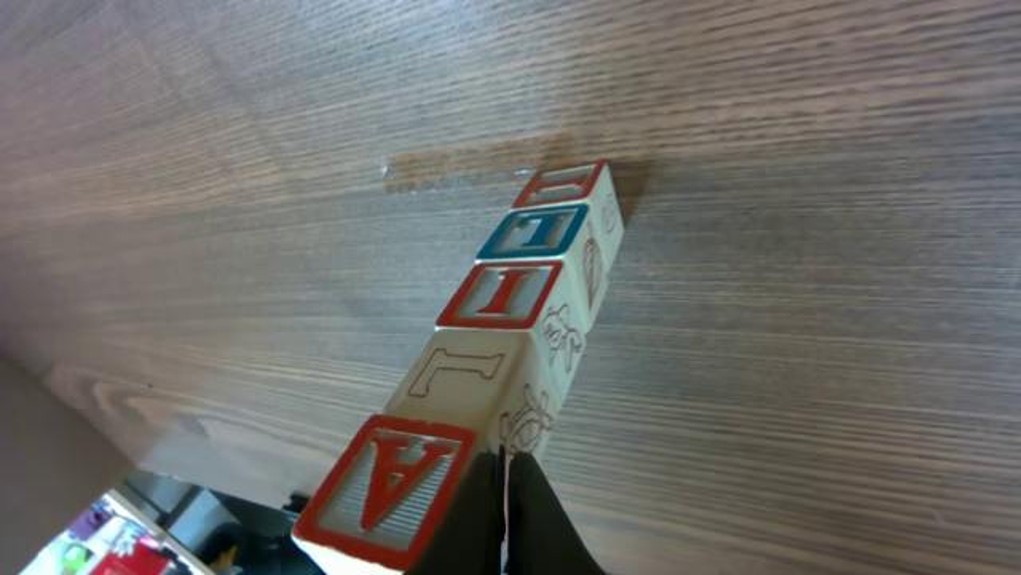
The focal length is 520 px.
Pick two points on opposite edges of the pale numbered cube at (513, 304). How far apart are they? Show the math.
Physical size ≈ 4.0 cm
Edge pixels: (468, 278), (584, 345)
Apparent size = √((584 − 468)² + (345 − 278)²) = 134 px
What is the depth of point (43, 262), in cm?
42.6
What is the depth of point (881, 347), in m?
0.193
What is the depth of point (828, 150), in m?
0.159
